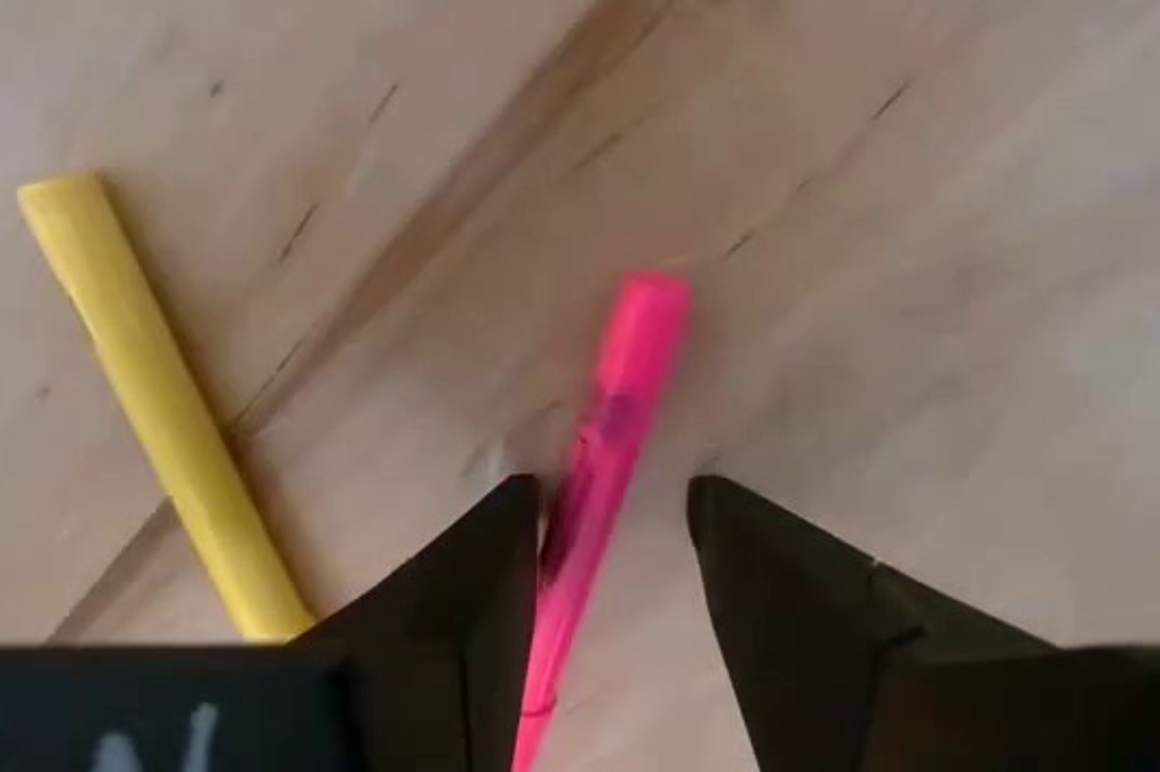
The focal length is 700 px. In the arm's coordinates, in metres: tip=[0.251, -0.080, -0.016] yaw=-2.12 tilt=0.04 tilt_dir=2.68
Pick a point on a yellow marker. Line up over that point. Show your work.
Yellow marker: at (154, 394)
Spot straight below the gripper: (624, 511)
Error right in the picture: about -0.064 m
Error up in the picture: about 0.023 m
Picture right, in the arm's axes = (cos(yaw), sin(yaw)) = (cos(-2.12), sin(-2.12)) = (-0.522, -0.853)
Picture up, in the arm's axes = (-sin(yaw), cos(yaw)) = (0.853, -0.522)
Move = error right * picture right + error up * picture up = -0.064 * (-0.522, -0.853) + 0.023 * (0.853, -0.522) = (0.053, 0.043) m
New position = tip + move = (0.251, -0.080) + (0.053, 0.043) = (0.304, -0.037) m
Distance to move = sqrt(0.053^2 + 0.043^2) = 0.068 m
Lined up already (within 0.02 m)? 0.068 >= 0.02, so no
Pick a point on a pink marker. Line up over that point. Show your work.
Pink marker: at (624, 383)
Spot straight below the gripper: (624, 511)
Error right in the picture: about -0.002 m
Error up in the picture: about 0.024 m
Picture right, in the arm's axes = (cos(yaw), sin(yaw)) = (cos(-2.12), sin(-2.12)) = (-0.522, -0.853)
Picture up, in the arm's axes = (-sin(yaw), cos(yaw)) = (0.853, -0.522)
Move = error right * picture right + error up * picture up = -0.002 * (-0.522, -0.853) + 0.024 * (0.853, -0.522) = (0.022, -0.011) m
New position = tip + move = (0.251, -0.080) + (0.022, -0.011) = (0.273, -0.091) m
Distance to move = sqrt(0.022^2 + (-0.011)^2) = 0.025 m
Lined up already (within 0.02 m)? 0.025 >= 0.02, so no
